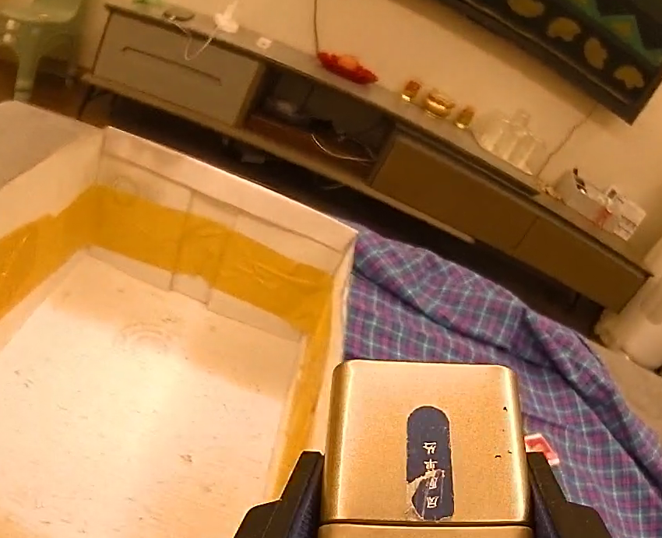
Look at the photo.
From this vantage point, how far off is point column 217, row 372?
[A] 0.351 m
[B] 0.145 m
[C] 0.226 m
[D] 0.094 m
[A] 0.351 m
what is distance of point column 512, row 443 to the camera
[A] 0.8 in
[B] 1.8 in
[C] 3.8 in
[C] 3.8 in
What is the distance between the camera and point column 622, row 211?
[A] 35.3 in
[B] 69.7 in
[B] 69.7 in
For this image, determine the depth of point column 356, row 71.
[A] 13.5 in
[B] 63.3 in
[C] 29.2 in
[B] 63.3 in
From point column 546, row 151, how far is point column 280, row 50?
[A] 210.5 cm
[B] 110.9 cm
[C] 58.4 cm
[B] 110.9 cm
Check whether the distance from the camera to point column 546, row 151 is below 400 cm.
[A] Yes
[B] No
[A] Yes
